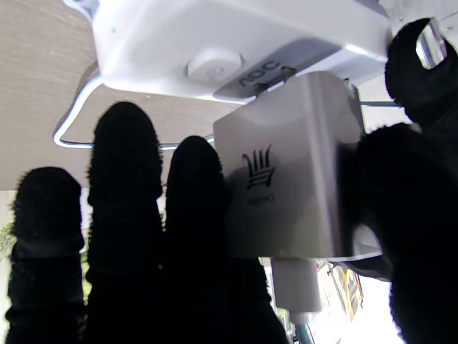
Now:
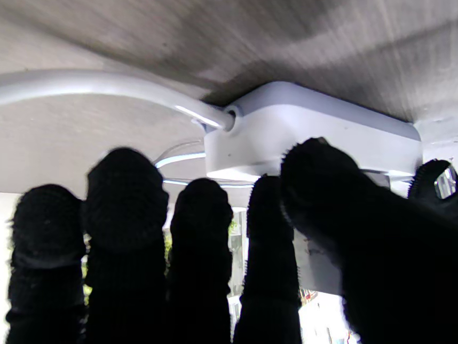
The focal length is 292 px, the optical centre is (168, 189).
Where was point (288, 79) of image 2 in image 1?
out of view
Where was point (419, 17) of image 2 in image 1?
out of view
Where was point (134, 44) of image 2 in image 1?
out of view
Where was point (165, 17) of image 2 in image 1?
out of view
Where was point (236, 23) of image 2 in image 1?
out of view
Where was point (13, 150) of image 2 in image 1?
out of view
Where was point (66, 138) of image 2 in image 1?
out of view
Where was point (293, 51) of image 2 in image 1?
out of view
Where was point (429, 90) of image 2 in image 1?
out of view
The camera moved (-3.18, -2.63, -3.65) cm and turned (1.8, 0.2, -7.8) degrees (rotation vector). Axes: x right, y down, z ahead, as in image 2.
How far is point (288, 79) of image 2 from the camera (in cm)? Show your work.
Match in image 1: out of view, so can't triangulate
Depth by eye ≈ 9.7 cm
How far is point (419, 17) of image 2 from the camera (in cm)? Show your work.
Match in image 1: out of view, so can't triangulate
Depth by eye ≈ 6.7 cm
